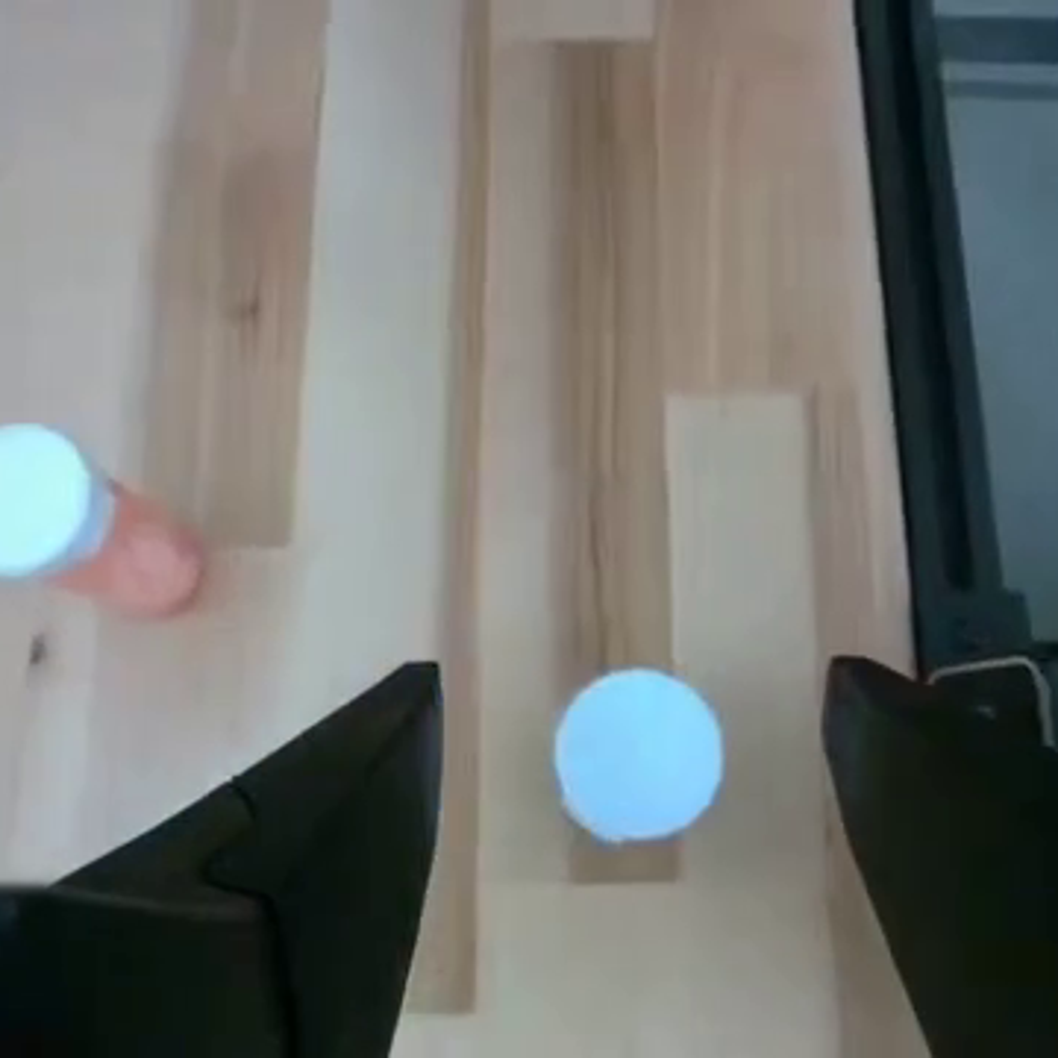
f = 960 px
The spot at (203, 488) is 0.000 m above the table.
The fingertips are 0.104 m off the table.
